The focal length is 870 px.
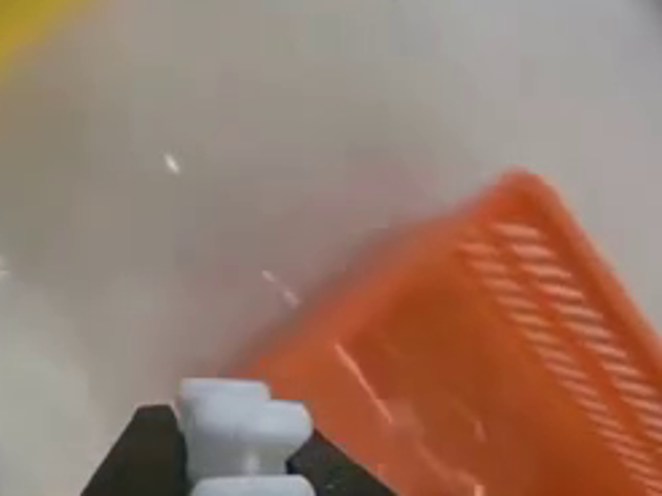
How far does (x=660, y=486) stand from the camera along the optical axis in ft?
0.949

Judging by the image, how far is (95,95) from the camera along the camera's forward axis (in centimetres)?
24.0

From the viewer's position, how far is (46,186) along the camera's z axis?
239 millimetres

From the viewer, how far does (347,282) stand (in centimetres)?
26.8

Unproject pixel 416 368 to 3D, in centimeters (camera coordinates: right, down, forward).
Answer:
(2.5, 3.7, 27.6)

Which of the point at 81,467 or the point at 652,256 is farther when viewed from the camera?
the point at 652,256

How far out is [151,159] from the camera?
24.7 cm

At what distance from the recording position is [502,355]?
28.3 cm

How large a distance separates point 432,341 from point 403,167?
5.3cm

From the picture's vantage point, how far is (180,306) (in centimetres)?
25.5

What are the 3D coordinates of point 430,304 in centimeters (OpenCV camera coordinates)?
(2.8, 1.7, 27.3)

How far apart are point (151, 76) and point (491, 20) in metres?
0.101

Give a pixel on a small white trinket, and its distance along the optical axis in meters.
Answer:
[237,465], 0.092 meters

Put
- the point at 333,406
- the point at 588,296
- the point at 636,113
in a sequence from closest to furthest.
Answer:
1. the point at 588,296
2. the point at 333,406
3. the point at 636,113

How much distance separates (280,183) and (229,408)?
0.556 ft

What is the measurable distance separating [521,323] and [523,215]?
57mm

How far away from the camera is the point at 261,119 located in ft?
0.839

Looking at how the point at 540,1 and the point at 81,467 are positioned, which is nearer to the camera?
the point at 81,467
